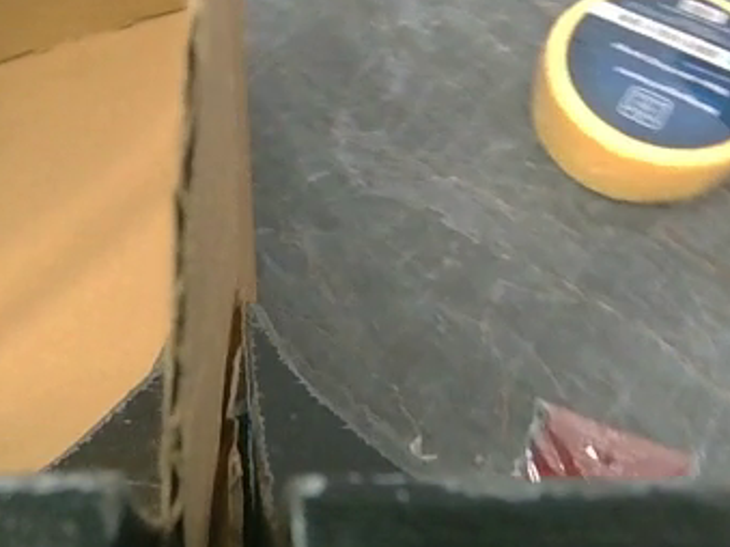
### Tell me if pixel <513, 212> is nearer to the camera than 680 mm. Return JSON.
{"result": true}

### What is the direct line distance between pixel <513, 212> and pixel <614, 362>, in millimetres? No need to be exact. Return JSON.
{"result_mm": 84}

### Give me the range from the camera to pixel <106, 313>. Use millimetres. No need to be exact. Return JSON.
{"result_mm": 368}

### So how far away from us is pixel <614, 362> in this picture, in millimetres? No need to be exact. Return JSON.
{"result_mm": 396}

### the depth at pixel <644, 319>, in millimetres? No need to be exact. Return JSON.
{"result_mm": 405}

